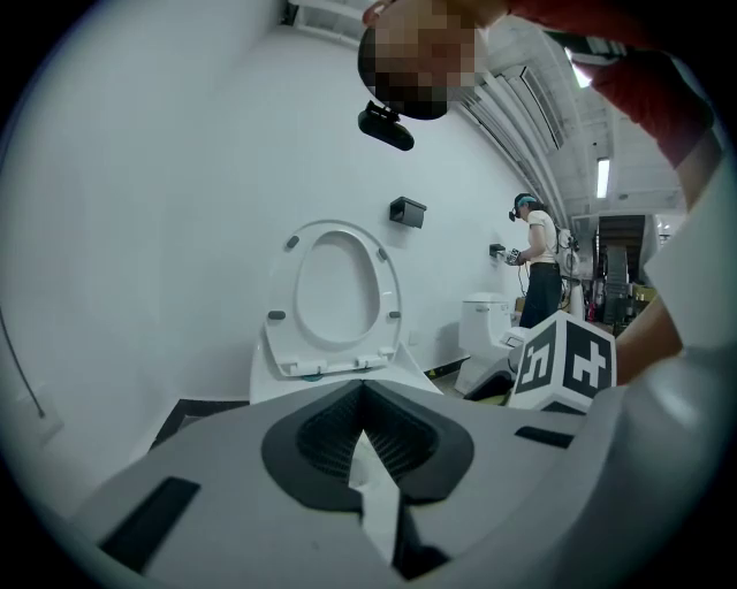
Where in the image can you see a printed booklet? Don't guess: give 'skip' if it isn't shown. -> skip
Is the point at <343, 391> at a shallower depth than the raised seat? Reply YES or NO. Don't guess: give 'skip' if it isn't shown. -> YES.
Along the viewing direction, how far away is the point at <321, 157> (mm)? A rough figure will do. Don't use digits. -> Six hundred eighty-nine millimetres.
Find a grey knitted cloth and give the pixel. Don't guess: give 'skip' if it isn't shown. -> skip
